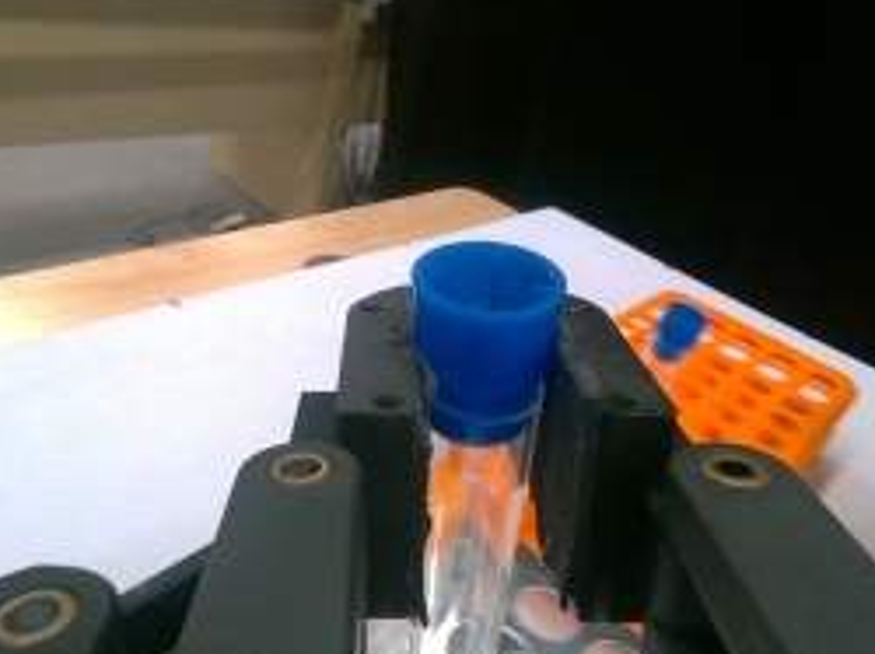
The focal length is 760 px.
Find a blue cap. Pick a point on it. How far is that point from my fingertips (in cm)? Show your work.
Where the fingertips would meet: pixel (459, 356), depth ≈ 11.2 cm
Blue cap: pixel (488, 396), depth ≈ 9.6 cm
Ahead = object depth − fingertip depth = 9.6 − 11.2 = -1.6 cm
Right of the fingertips ≈ 0.2 cm
Down from the fingertips ≈ 0.5 cm
Distance = √(ahead² + right² + down²) = √((-1.6)² + 0.2² + 0.5²) = 1.7 cm
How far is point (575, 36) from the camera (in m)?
1.348
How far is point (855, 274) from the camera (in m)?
1.072
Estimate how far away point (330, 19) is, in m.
1.817
